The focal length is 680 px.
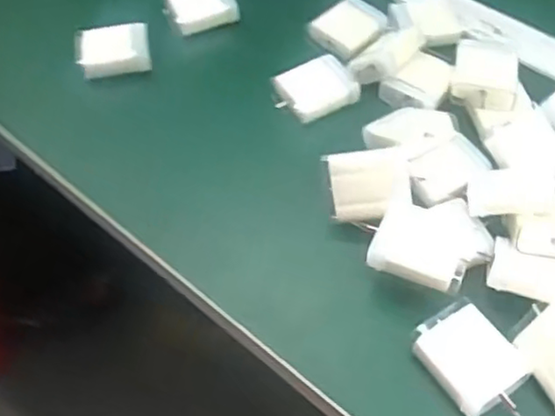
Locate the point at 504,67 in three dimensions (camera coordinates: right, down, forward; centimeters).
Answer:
(15.5, -9.6, 46.0)

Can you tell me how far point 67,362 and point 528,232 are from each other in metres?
1.022

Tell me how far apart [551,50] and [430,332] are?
0.865 feet

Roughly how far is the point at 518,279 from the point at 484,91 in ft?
0.468

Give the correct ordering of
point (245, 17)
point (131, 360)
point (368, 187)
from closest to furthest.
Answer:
1. point (368, 187)
2. point (245, 17)
3. point (131, 360)

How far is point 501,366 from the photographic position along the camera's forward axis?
0.345 metres

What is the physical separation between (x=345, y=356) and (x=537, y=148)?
0.179 m

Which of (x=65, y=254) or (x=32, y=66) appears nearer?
(x=32, y=66)

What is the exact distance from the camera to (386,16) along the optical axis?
52.3 centimetres

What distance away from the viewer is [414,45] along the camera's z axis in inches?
18.82

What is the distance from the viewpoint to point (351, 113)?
473mm

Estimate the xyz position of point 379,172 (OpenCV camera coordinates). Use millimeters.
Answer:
(60, -21, 403)

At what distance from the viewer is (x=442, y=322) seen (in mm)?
358

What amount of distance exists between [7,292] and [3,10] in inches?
27.45

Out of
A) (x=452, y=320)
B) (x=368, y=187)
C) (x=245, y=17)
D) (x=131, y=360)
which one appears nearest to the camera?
(x=452, y=320)

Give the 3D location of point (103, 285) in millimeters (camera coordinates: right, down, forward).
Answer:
(-304, 134, 1204)

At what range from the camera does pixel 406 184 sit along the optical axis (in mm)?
397

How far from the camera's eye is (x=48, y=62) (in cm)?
50.9

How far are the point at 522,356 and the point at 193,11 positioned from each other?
34.0cm

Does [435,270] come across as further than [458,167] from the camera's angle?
No

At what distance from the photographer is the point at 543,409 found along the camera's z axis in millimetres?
340

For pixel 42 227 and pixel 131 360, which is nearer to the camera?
pixel 42 227

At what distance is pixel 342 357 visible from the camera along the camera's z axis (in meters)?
0.374
